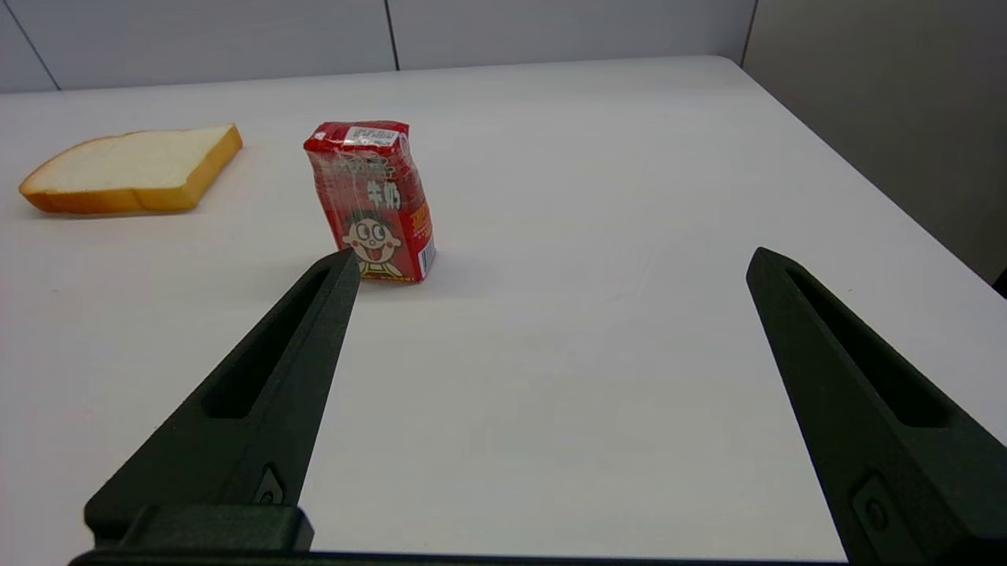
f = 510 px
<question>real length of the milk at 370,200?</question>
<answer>Around 0.086 metres, longest side.</answer>
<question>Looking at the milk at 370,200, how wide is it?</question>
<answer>I'd put it at 0.052 metres.</answer>
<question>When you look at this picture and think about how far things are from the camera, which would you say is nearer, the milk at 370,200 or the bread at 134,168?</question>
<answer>The milk is nearer.</answer>
